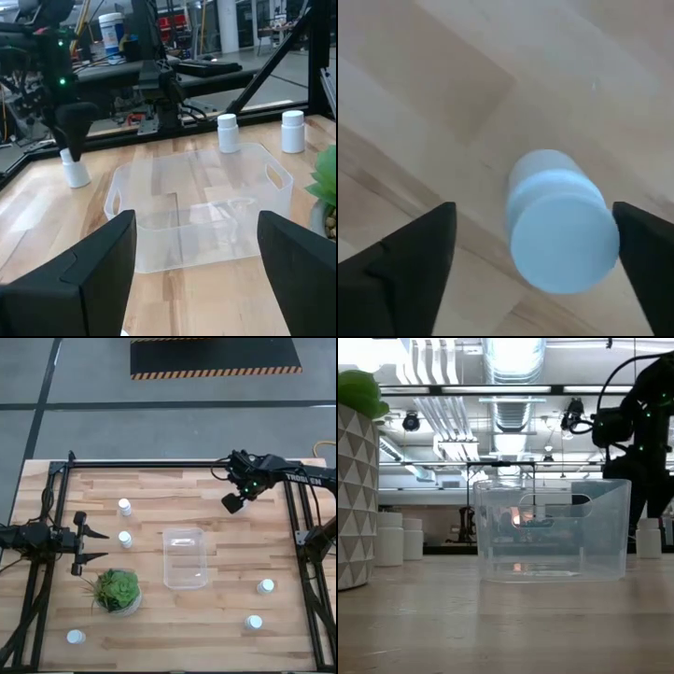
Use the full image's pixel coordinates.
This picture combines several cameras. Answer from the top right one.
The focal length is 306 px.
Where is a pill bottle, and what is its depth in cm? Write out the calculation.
Pixel: (560, 224)
Opposite edges: (506, 221), (615, 221)
Size in the image = 615 − 506 = 109 px
Actual size ≈ 3.4 cm
Depth = focal length × actual size / size in the image = 306 × 3.4 / 109 = 9.5 cm
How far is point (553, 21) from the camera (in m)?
0.15
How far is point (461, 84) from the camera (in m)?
0.16
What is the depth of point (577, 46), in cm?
15.2
